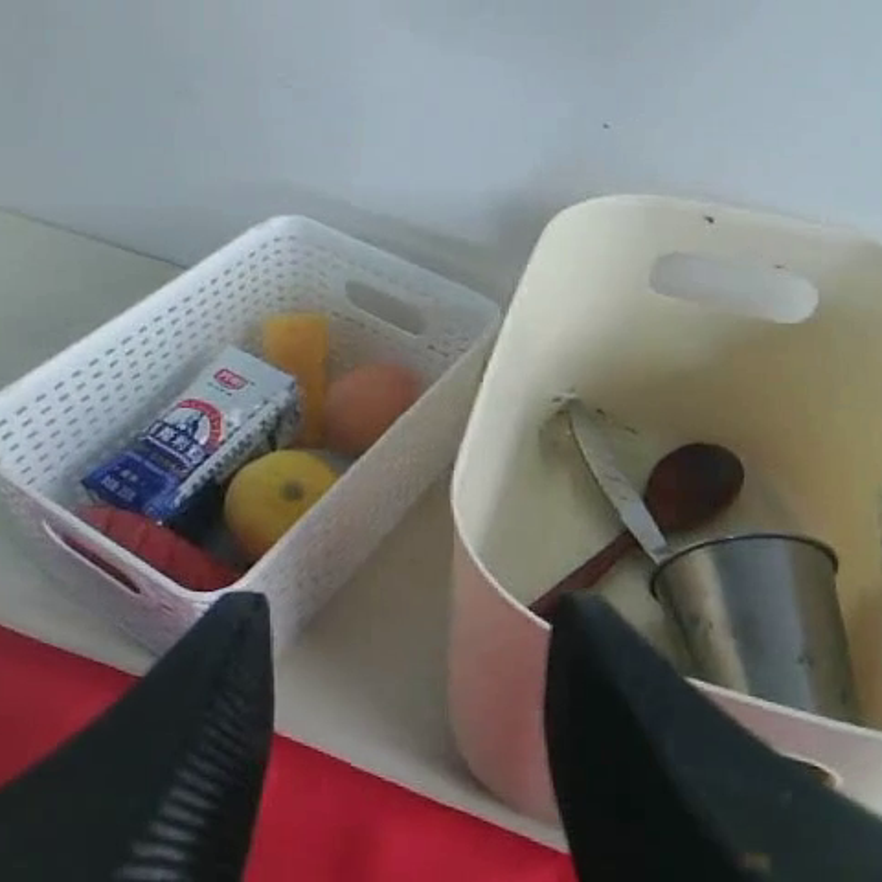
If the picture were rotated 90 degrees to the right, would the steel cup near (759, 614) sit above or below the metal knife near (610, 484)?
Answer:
below
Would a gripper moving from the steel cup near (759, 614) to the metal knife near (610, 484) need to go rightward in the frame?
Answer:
no
